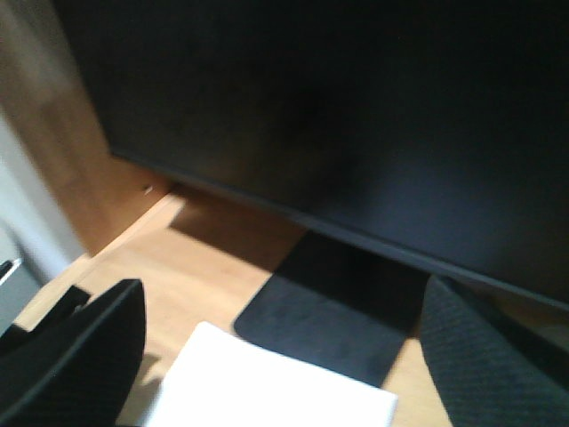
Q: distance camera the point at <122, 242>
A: 62.0 centimetres
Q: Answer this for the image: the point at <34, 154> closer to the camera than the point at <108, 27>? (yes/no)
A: no
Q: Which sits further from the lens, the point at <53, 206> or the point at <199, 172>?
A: the point at <53, 206>
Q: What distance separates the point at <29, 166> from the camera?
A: 49.3 centimetres
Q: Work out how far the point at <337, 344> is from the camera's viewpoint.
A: 45.2 centimetres
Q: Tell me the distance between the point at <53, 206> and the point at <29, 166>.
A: 6.3 centimetres
